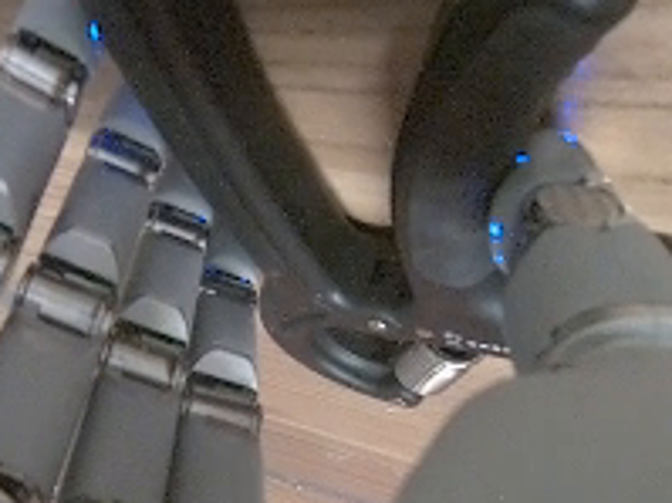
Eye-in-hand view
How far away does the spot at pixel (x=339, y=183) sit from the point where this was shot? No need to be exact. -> ~18 cm
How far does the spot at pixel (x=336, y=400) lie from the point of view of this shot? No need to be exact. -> ~29 cm
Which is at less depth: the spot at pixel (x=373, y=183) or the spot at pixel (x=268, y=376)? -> the spot at pixel (x=373, y=183)
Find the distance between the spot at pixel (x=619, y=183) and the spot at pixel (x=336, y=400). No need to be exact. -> ~16 cm
